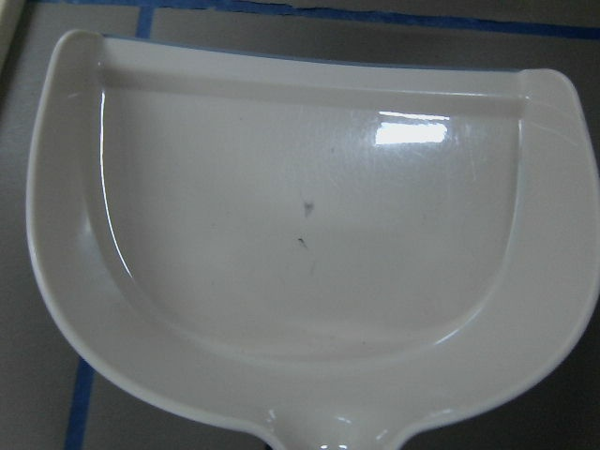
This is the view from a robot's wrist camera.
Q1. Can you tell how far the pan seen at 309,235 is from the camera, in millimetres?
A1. The camera is 242 mm from the pan seen at 309,235.

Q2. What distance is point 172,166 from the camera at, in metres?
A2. It's roughly 0.248 m from the lens.

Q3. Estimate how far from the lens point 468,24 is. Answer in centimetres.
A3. I'd estimate 30.8 cm.

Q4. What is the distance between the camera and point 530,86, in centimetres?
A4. About 26.9 cm from the camera.

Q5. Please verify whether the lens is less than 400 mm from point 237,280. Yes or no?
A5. Yes.

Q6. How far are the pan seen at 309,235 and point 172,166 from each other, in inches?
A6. It comes to 3.4 in.

